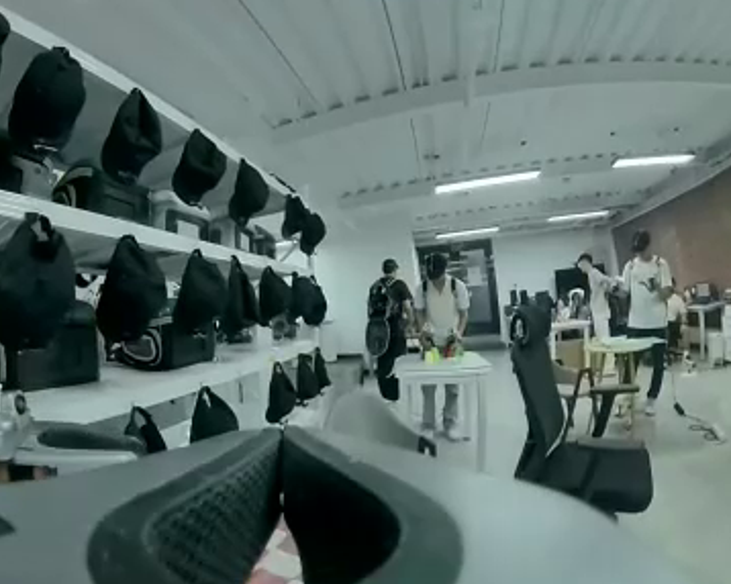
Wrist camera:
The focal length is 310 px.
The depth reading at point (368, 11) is 1.45 m.
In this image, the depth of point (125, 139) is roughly 0.52 m.
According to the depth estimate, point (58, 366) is 0.51 m from the camera.
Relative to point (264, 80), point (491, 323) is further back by 3.30 m.
